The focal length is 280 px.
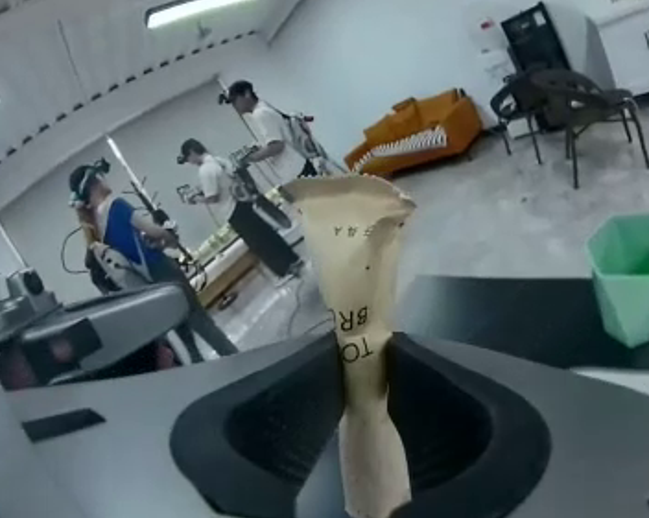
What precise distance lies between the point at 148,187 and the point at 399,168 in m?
3.191

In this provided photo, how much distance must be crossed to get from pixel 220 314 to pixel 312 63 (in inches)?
136.27

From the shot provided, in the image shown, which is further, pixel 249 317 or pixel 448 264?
pixel 249 317

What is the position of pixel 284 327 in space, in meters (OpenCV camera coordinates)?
(-0.301, 0.517, 2.168)

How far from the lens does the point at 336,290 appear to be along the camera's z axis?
0.336 ft

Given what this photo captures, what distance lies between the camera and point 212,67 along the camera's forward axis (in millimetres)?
3211

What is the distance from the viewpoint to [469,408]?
83mm

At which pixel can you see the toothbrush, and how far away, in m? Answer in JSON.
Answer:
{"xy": [351, 330], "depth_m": 0.104}

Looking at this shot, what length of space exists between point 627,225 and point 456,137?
2.587m

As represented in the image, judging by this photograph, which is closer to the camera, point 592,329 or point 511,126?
point 592,329

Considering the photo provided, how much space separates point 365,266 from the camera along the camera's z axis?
0.326 ft

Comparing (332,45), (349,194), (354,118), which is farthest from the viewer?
(354,118)

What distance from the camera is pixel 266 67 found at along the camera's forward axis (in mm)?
3538

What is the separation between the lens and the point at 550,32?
117.7 centimetres

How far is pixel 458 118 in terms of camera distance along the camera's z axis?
2.240 meters

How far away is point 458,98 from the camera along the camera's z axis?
234.8 centimetres

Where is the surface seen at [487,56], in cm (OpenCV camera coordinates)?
(137.4, -170.3, 170.5)

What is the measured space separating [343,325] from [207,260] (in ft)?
12.809
